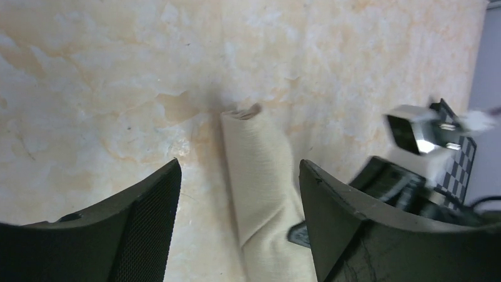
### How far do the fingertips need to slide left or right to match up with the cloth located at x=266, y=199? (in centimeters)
2.5 centimeters right

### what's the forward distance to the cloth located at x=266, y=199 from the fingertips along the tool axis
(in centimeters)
3.7 centimeters

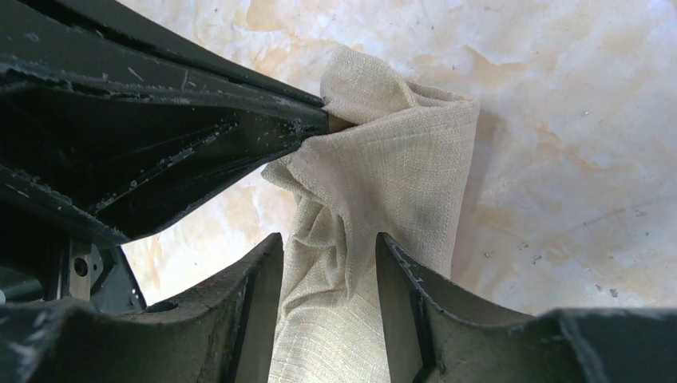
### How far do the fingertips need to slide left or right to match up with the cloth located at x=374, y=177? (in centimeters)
1.8 centimeters right

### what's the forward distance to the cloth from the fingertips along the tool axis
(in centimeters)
1.2 centimeters

